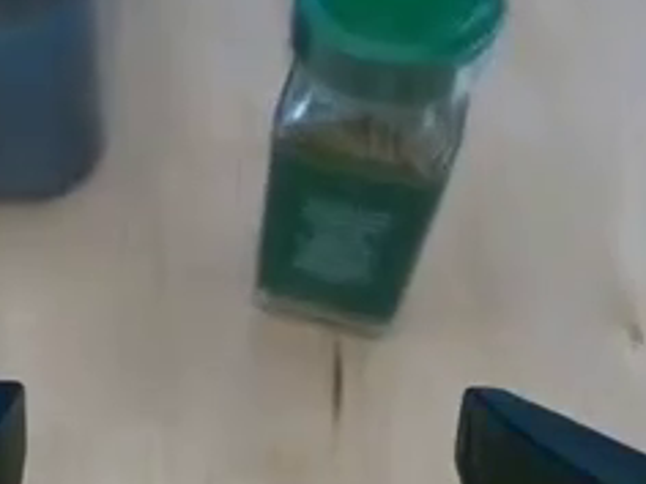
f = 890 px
In this image, is the point at (53, 367) over 10 centimetres away from the camera? (yes/no) Yes
In this image, is the point at (562, 209) over 10 centimetres away from the camera? (yes/no) Yes
In this image, is the point at (395, 269) over 16 centimetres away from the camera? (yes/no) Yes
In this image, is the point at (606, 296) over 10 centimetres away from the camera? (yes/no) Yes
In this image, is the point at (4, 337) over 53 centimetres away from the camera? (yes/no) No
